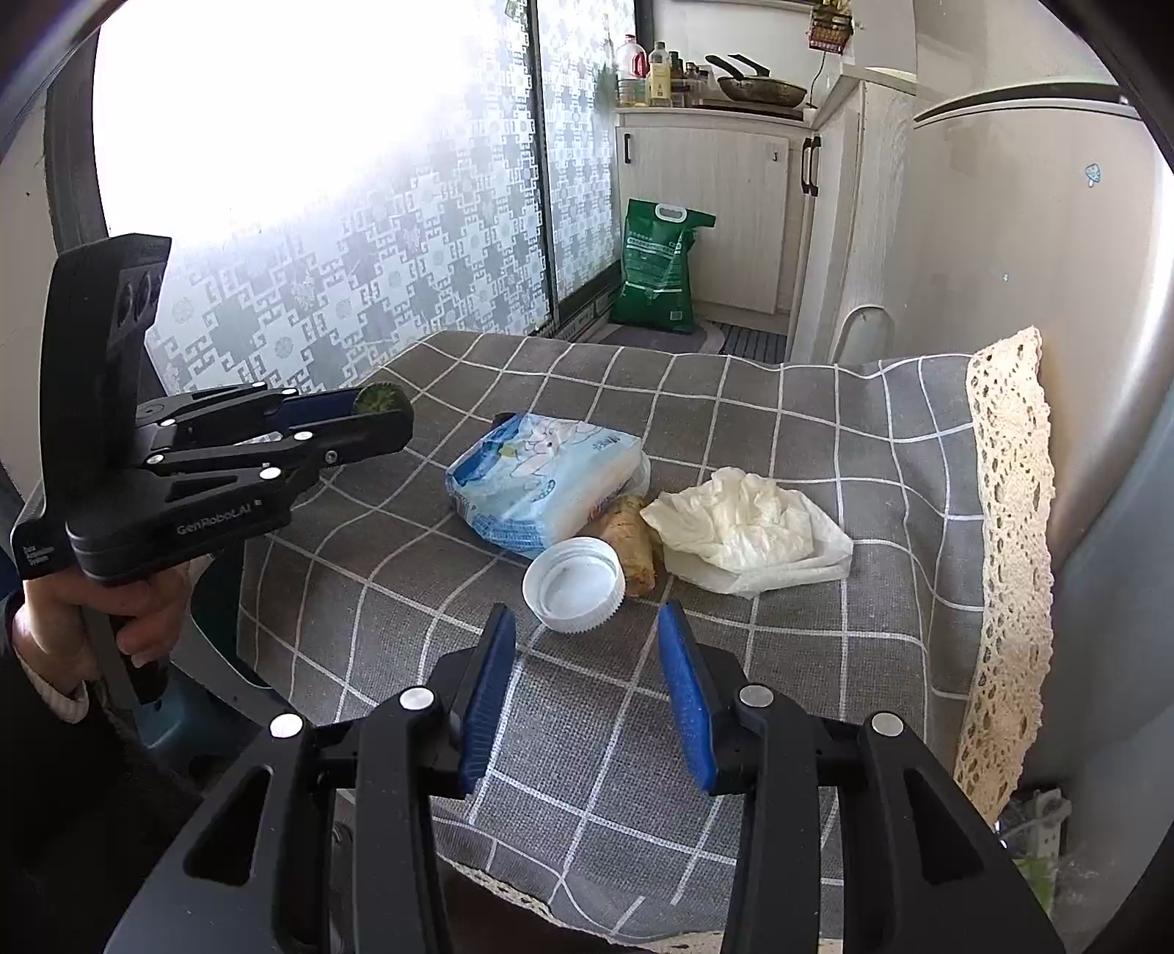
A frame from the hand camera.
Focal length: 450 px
If a robot that mixes up left and right were told to grab the one on the right in this view, which of the green fruit at (382, 398) or the white screw cap at (573, 584) would it grab? -> the green fruit
If a laser pointer held at the white screw cap at (573, 584) put its dot on the green fruit at (382, 398), in which direction across the image was it shining, left or right? -> left
If you swept your eyes up from the bottom edge of the picture, which of the green fruit at (382, 398) or the white screw cap at (573, 584) would you come to first? -> the white screw cap
In pixel coordinates where y counts downward from the top row, which of the white screw cap at (573, 584) or the green fruit at (382, 398) has the smaller y value? -> the green fruit
